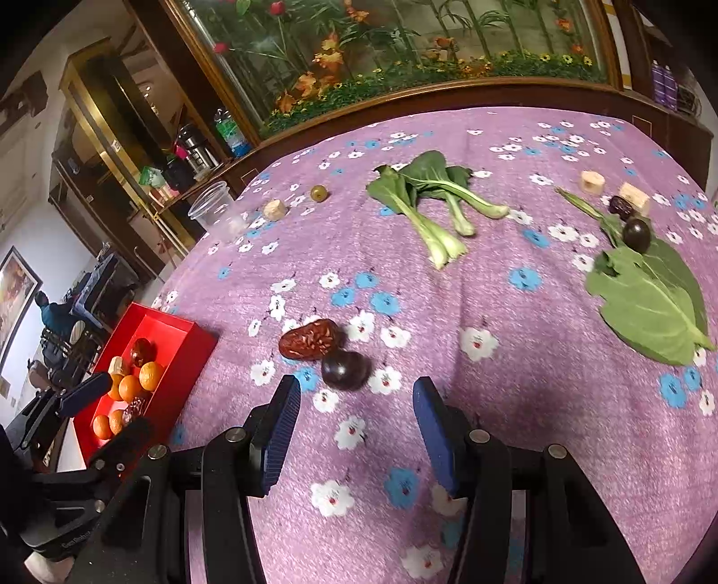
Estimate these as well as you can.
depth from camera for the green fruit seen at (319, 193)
34.3cm
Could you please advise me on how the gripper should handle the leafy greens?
Grip them gently by their firm stems so the leaves don't tear or bruise.
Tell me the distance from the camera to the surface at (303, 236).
31.0cm
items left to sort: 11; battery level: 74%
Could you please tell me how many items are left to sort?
There are 11 items left to sort.
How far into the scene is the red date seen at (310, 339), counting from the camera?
17.4cm
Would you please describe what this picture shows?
A two-fingered gripper reaches over a purple floral tablecloth with leafy greens, dark round fruits and other small food items, beside a red box holding more produce.
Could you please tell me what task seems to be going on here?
Sorting food items on a table.
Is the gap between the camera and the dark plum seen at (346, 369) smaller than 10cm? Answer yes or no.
No
